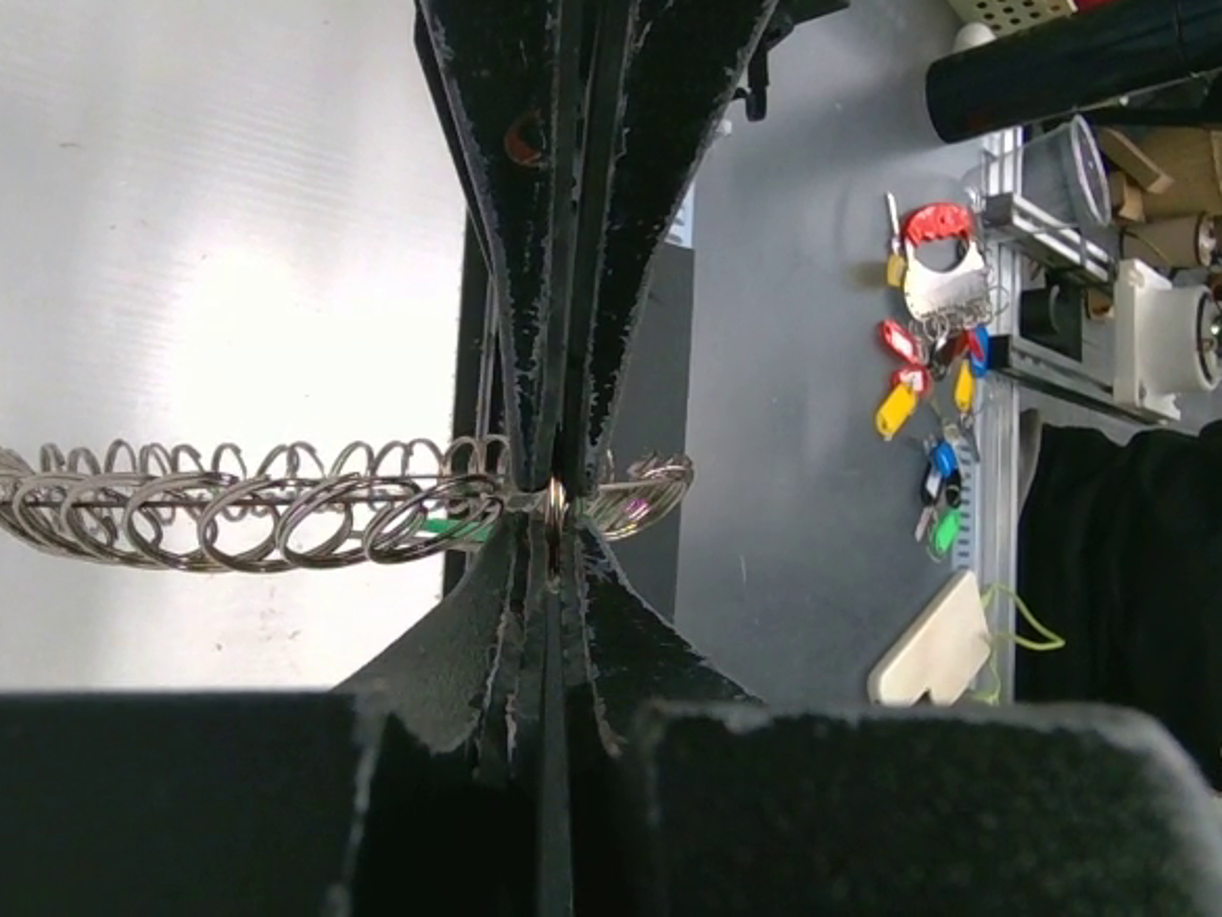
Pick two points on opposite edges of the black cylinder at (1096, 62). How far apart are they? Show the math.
True size ≈ 6.5 cm
Edges: (1082, 13), (1108, 99)
Size in the image = √((1108 − 1082)² + (99 − 13)²) = 90 px
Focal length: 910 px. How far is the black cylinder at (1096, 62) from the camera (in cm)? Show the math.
Distance from the camera = focal length × true size ÷ size in the image = 910 × 6.5 ÷ 90 = 65.7 cm
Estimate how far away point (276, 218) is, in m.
0.36
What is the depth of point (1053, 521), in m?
0.97
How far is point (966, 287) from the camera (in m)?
0.75
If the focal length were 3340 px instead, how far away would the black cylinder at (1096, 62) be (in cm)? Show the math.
Distance from the camera = focal length × true size ÷ size in the image = 3340 × 6.5 ÷ 90 = 241.2 cm
